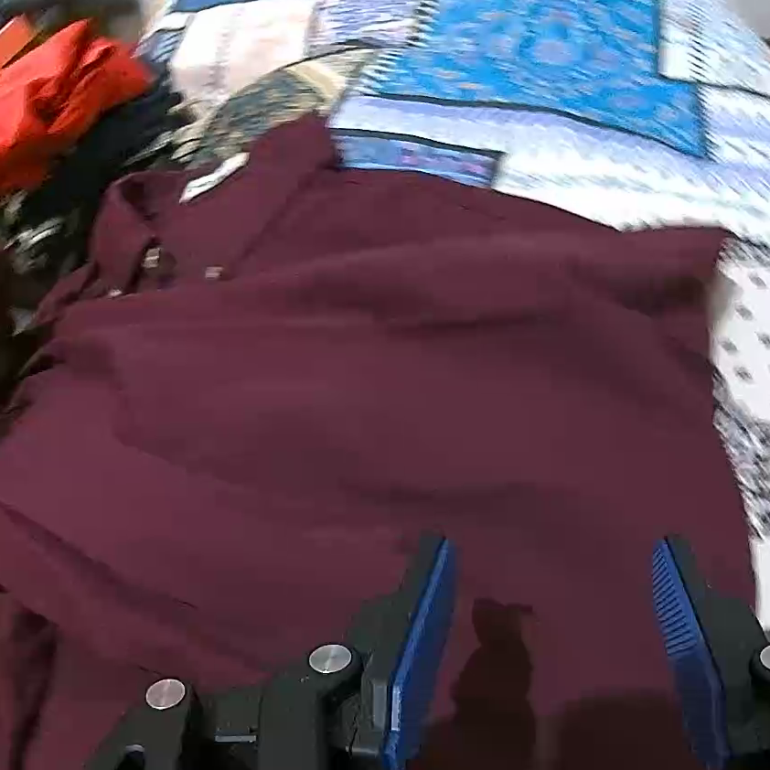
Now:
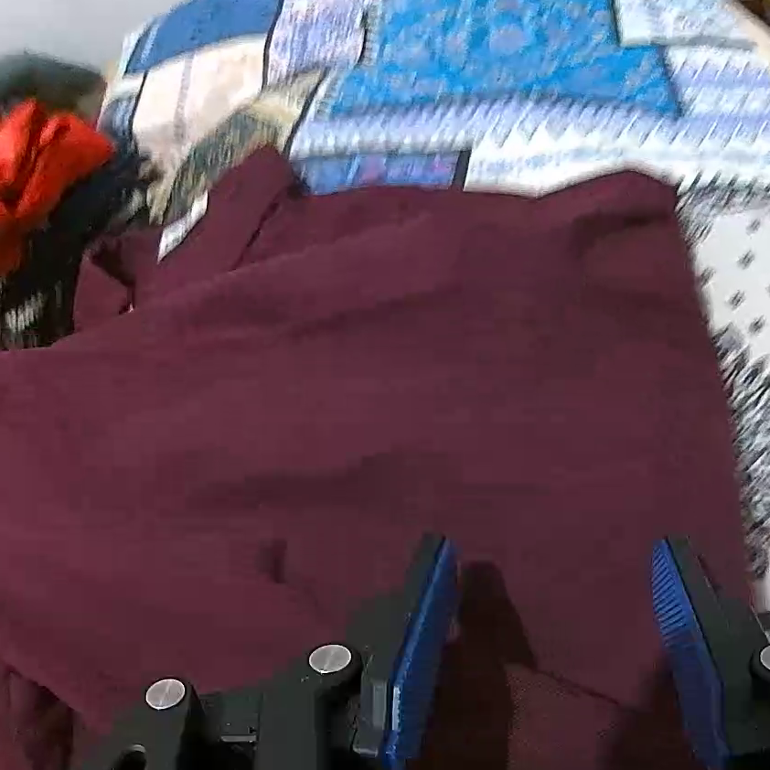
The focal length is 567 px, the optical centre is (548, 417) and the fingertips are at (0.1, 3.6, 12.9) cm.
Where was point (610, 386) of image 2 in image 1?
[609, 409]
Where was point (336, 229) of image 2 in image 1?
[373, 213]
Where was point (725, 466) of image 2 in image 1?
[714, 493]
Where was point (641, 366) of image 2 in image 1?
[638, 396]
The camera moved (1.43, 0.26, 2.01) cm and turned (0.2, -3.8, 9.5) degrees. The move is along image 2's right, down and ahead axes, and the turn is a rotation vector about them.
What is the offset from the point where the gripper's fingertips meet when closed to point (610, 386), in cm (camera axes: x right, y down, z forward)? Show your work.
In image 1: (609, 409)
Lens distortion: small
Without the rotation = (609, 409) rotated by (-0.2, 3.8, -9.5) degrees = (645, 398)
Shift in x = 645 - 610 = 35 px
Pixels from centre = 645 - 548 = 97 px
Depth = (focal length · move right - pixels from centre · move ahead) / shift = (567 · 1.43 - 97 · 2.01) / 35 = (810.81 - 194.97) / 35 = 615.84 / 35 = 17.6 cm
Right of the camera = (x - centre x) · depth / focal length = (610 - 548) · 17.6 / 567 = 1.9 cm
Down from the camera = (y - centre y) · depth / focal length = (386 - 417) · 17.6 / 567 = -1.0 cm
From the fingertips = (right, down, depth) - fingertips = (1.9, -1.0, 17.6) - (0.1, 3.6, 12.9) = (1.8, -4.6, 4.7) cm
Is that point where the fingertips would close? no
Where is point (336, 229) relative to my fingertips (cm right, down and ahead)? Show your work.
In image 1: (373, 213)
Lens distortion: significant, but it mostly cancels in the depth
Without the rotation = (373, 213) rotated by (-0.2, 3.8, -9.5) degrees = (383, 247)
Shift in x = 383 - 336 = 47 px
Pixels from centre = 383 - 548 = -165 px
Depth = (focal length · move right - pixels from centre · move ahead) / shift = (567 · 1.43 - (-165) · 2.01) / 47 = (810.81 - (-331.65)) / 47 = 1142.46 / 47 = 24.3 cm
Right of the camera ≈ -10.0 cm
Down from the camera ≈ -8.8 cm
From the fingertips = (right, down, depth) - fingertips = (-10.0, -8.8, 24.3) - (0.1, 3.6, 12.9) = (-10.1, -12.4, 11.4) cm
Is that point where the fingertips would close? no
